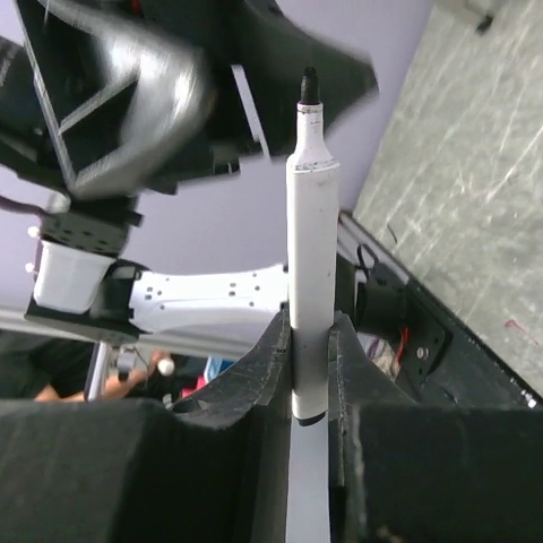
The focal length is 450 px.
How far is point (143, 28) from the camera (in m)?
0.135
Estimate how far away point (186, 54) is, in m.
0.120
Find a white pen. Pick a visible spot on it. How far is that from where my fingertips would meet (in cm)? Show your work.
Where the fingertips would meet: pixel (312, 324), depth: about 14.9 cm
White pen: pixel (313, 192), depth: about 10.6 cm
Ahead = object depth - fingertip depth = 10.6 - 14.9 = -4.3 cm
Right of the fingertips: about 0.2 cm
Down from the fingertips: about -3.7 cm
Total distance = sqrt(ahead^2 + right^2 + down^2) = sqrt((-4.3)^2 + 0.2^2 + (-3.7)^2) = 5.7 cm
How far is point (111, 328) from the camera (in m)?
0.489
